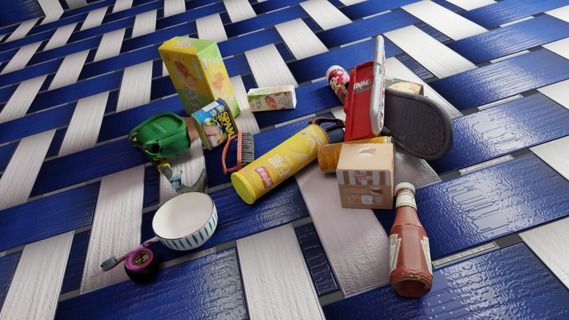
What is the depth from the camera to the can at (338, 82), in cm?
105.2
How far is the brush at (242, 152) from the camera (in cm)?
90.2
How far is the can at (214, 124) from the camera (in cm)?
97.7
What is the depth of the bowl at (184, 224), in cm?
75.2
